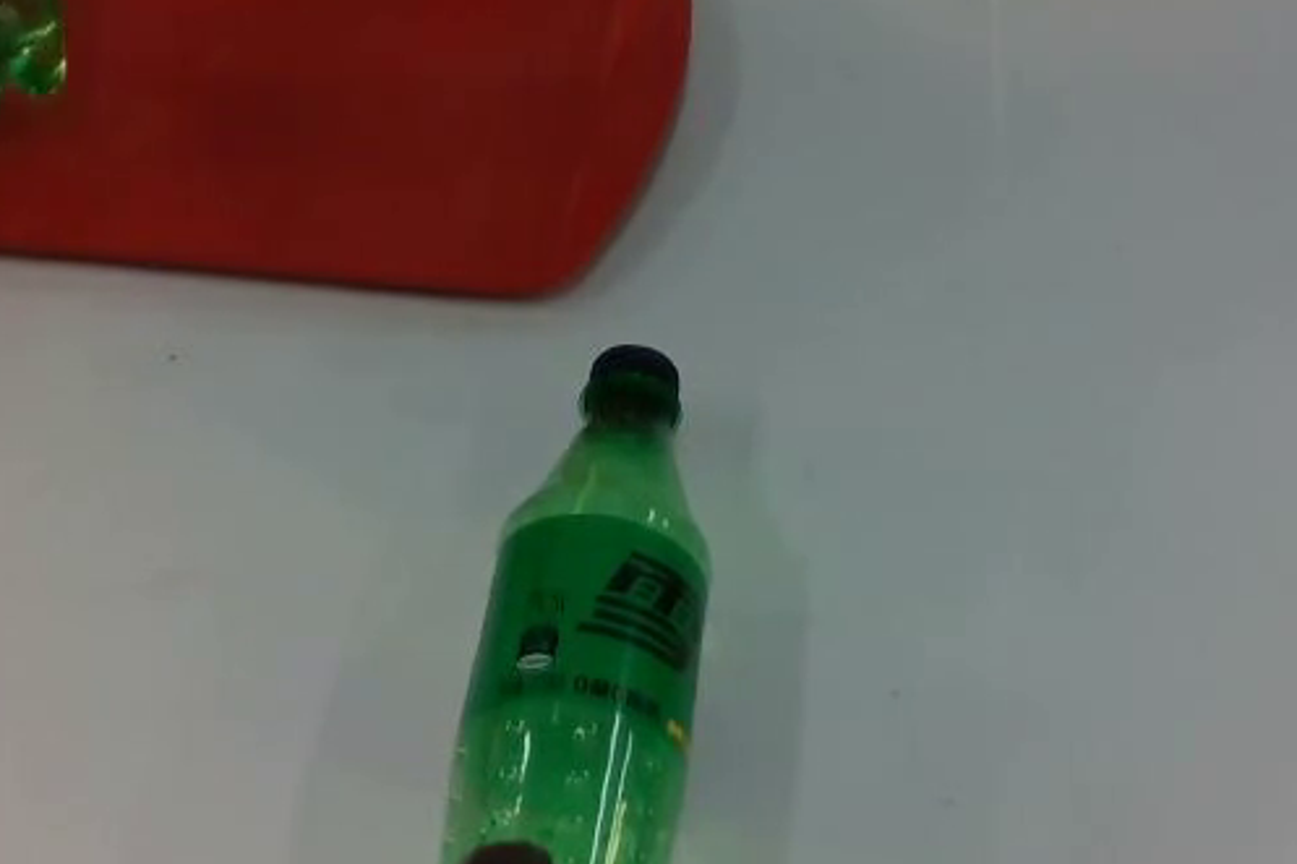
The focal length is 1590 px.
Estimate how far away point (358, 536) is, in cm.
50.0
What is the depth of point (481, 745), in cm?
39.3
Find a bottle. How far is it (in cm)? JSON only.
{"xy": [570, 763], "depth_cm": 38.0}
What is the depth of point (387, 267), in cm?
57.5
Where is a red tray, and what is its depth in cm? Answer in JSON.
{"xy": [379, 84], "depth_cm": 64.9}
